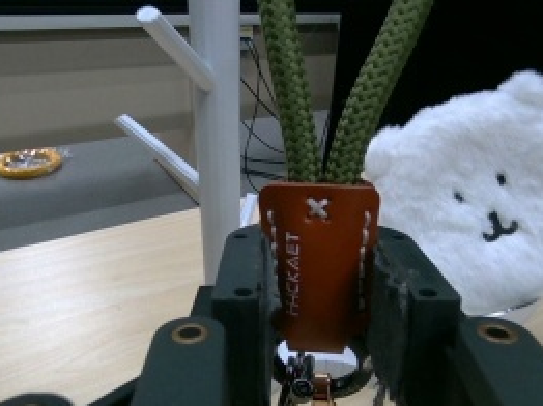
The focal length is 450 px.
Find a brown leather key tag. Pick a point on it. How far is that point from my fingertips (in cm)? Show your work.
Where the fingertips would meet: pixel (318, 259), depth ≈ 11.4 cm
Brown leather key tag: pixel (318, 214), depth ≈ 9.6 cm
Forward = object depth − fingertip depth = 9.6 − 11.4 = -1.8 cm
Right of the fingertips ≈ -0.1 cm
Down from the fingertips ≈ -1.1 cm
Straight-line distance = √(forward² + right² + down²) = √((-1.8)² + (-0.1)² + (-1.1)²) = 2.1 cm
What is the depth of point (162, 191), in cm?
200.3
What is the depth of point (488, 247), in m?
0.260
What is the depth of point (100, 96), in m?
1.485
